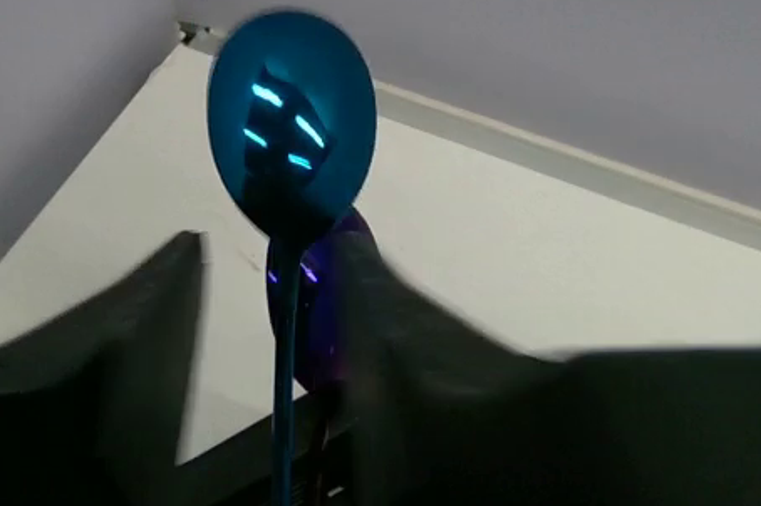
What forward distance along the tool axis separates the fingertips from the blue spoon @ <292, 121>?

About 0.8 cm, forward only.

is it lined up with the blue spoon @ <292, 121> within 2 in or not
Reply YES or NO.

YES

